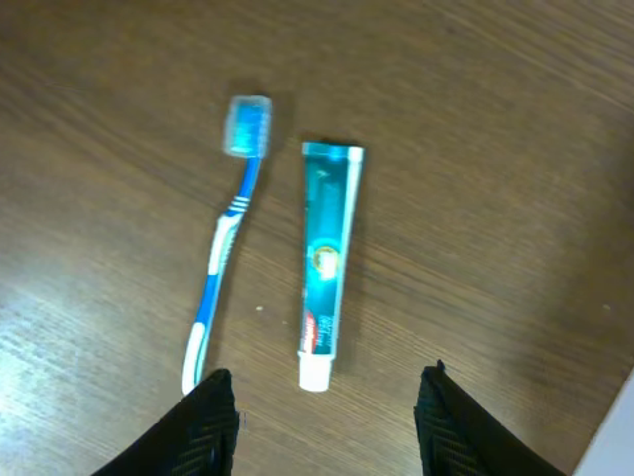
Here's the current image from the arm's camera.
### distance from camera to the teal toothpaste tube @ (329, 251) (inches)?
Approximately 9.8in.

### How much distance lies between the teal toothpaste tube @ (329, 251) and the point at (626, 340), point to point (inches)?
Approximately 7.4in.

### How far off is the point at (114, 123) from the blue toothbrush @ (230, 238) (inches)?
Approximately 4.2in.

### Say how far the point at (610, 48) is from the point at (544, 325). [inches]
Approximately 6.7in.

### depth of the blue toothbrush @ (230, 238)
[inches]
Approximately 10.4in.

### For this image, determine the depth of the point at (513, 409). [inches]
Approximately 10.2in.

